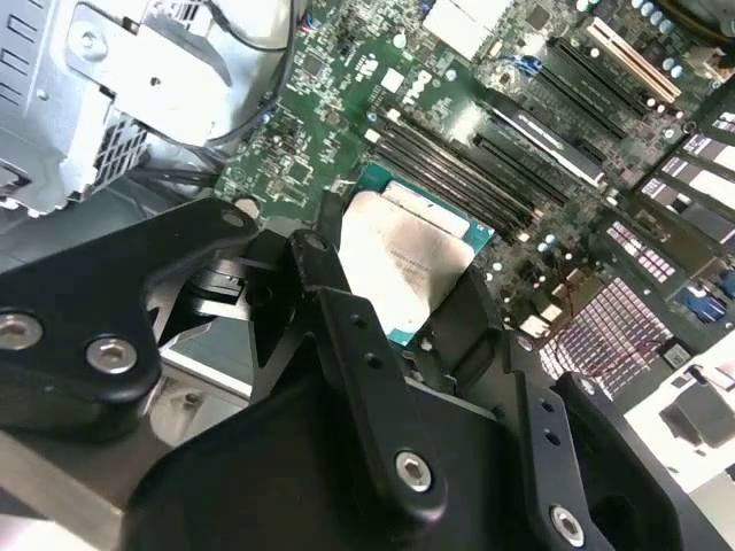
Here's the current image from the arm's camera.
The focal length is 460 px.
Q: In this picture, how far from the camera is the spot at pixel [68, 334]?
A: 6 cm
B: 13 cm
A: A
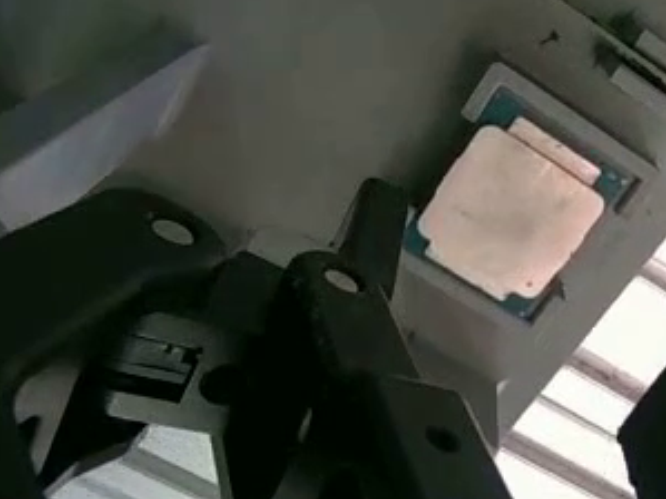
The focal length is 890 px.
Q: In this picture, how far from the camera is the spot at pixel [99, 299]?
A: 14 cm
B: 7 cm
C: 10 cm
A: C
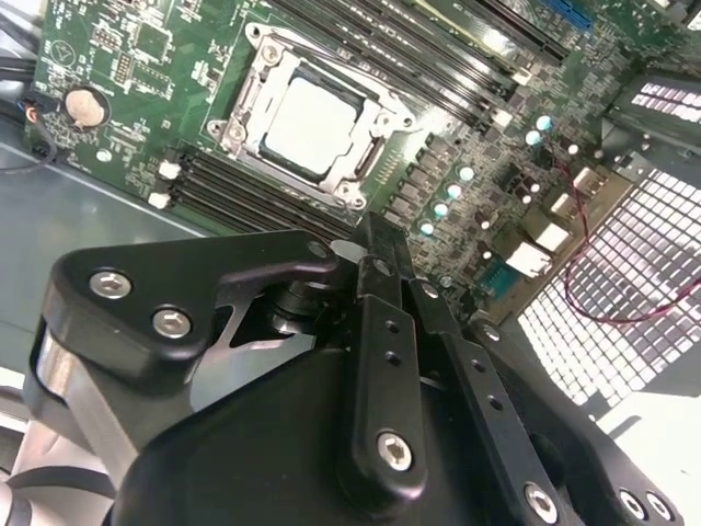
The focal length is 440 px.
Q: In this picture, how far from the camera is the spot at pixel [268, 260]?
A: 10 cm
B: 5 cm
A: A
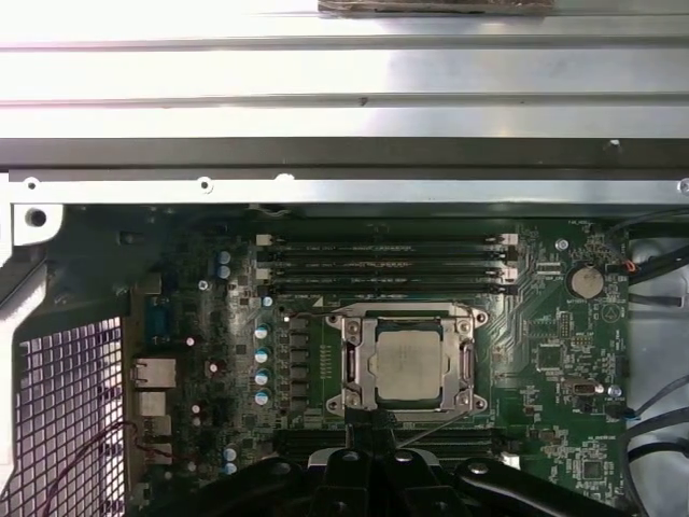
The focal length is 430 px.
Q: In this picture, how far from the camera is the spot at pixel [37, 260]?
A: 7 cm
B: 14 cm
C: 1 cm
D: 3 cm
A: B
